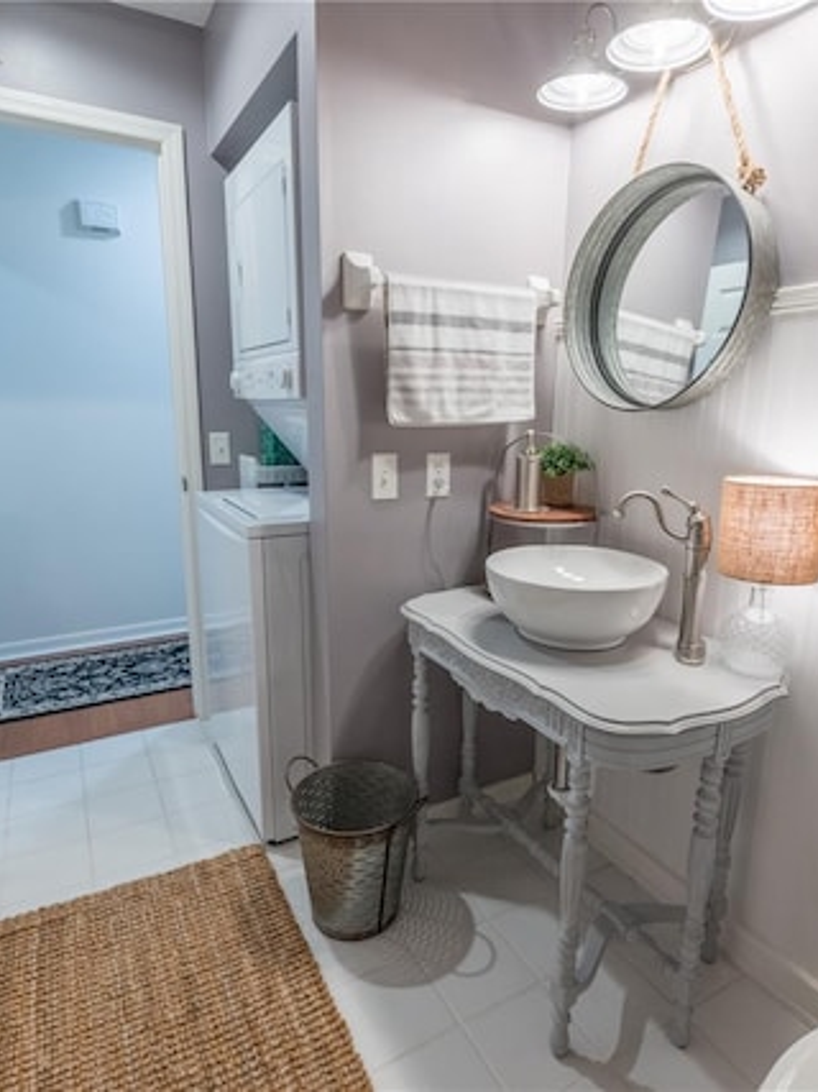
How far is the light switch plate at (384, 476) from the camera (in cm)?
181.9
